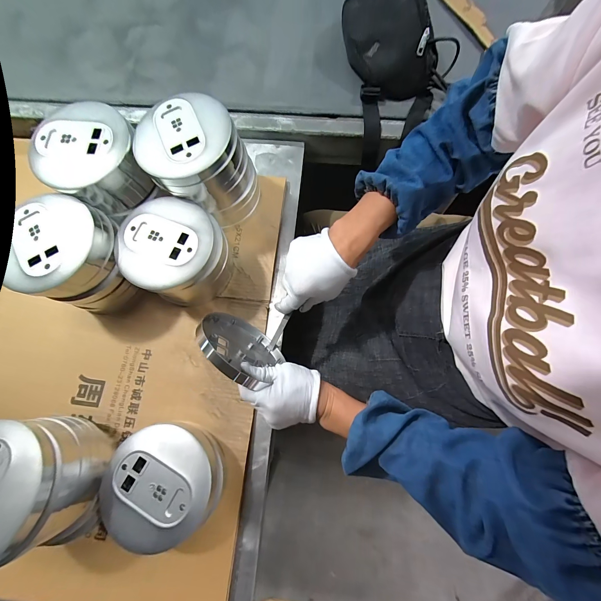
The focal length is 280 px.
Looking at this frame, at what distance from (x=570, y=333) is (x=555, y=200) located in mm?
93

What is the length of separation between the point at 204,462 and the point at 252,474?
0.084m

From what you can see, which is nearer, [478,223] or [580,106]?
[580,106]

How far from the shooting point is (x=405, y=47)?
1.514 ft

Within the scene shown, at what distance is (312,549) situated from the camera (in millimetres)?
925

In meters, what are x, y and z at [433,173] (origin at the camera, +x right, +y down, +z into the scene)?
(0.149, -0.142, 0.315)

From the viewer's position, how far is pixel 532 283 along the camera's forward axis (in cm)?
21.6

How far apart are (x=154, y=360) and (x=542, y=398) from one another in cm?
46.0

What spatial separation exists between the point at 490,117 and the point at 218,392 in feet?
1.532

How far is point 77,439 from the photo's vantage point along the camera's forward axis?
0.349 meters

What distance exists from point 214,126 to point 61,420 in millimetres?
417

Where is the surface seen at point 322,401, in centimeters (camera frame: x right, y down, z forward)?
(2.6, 12.3, 34.1)

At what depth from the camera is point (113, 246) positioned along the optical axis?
38.3 centimetres

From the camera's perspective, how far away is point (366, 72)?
48.3cm

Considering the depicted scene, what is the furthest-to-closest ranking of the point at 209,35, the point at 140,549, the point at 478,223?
the point at 209,35, the point at 140,549, the point at 478,223

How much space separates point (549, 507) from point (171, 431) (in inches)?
14.74

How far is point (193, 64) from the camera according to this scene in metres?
0.504

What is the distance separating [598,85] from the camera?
180 millimetres

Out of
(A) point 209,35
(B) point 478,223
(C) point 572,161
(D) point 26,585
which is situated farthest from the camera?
(A) point 209,35

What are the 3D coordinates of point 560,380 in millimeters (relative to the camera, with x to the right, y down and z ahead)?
(168, 52, 181)

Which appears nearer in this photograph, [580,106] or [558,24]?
[580,106]

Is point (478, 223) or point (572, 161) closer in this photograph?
point (572, 161)

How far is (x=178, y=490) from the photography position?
1.078 feet
